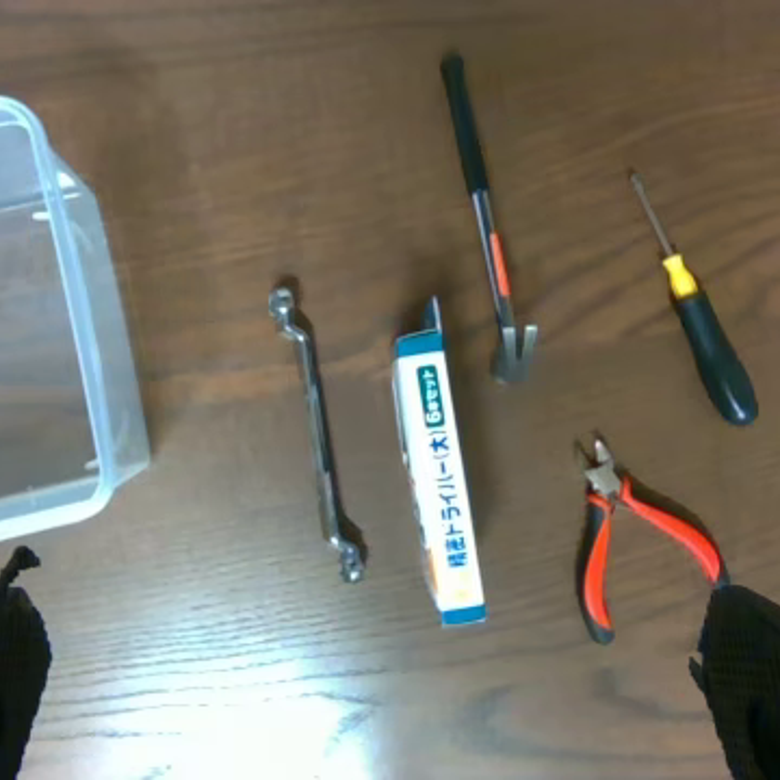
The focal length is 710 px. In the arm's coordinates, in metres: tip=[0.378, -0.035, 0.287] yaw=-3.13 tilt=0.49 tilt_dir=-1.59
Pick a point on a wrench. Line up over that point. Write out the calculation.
Wrench: at (282, 300)
Going straight down, the gripper lands at: (358, 481)
Gap right in the picture ≈ -0.043 m
Gap up in the picture ≈ 0.100 m
Picture right, in the arm's axes = (cos(yaw), sin(yaw)) = (cos(-3.13), sin(-3.13)) = (-1.000, -0.012)
Picture up, in the arm's axes = (-sin(yaw), cos(yaw)) = (0.012, -1.000)
Move = gap right × picture right + gap up × picture up = -0.043 × (-1.000, -0.012) + 0.100 × (0.012, -1.000) = (0.044, -0.099) m
New position = tip + move = (0.378, -0.035) + (0.044, -0.099) = (0.422, -0.134) m
Length of the move = √(0.044² + (-0.099)²) = 0.108 m
Lined up before the move (within 0.02 m)? 0.108 ≥ 0.02, so no
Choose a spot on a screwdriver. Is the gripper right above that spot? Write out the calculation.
Screwdriver: at (726, 380)
Going straight down, the gripper lands at: (358, 481)
Gap right in the picture ≈ 0.198 m
Gap up in the picture ≈ 0.057 m
Picture right, in the arm's axes = (cos(yaw), sin(yaw)) = (cos(-3.13), sin(-3.13)) = (-1.000, -0.012)
Picture up, in the arm's axes = (-sin(yaw), cos(yaw)) = (0.012, -1.000)
Move = gap right × picture right + gap up × picture up = 0.198 × (-1.000, -0.012) + 0.057 × (0.012, -1.000) = (-0.197, -0.059) m
New position = tip + move = (0.378, -0.035) + (-0.197, -0.059) = (0.181, -0.094) m
Length of the move = √((-0.197)² + (-0.059)²) = 0.206 m
Lined up (within 0.02 m)? 0.206 ≥ 0.02, so no
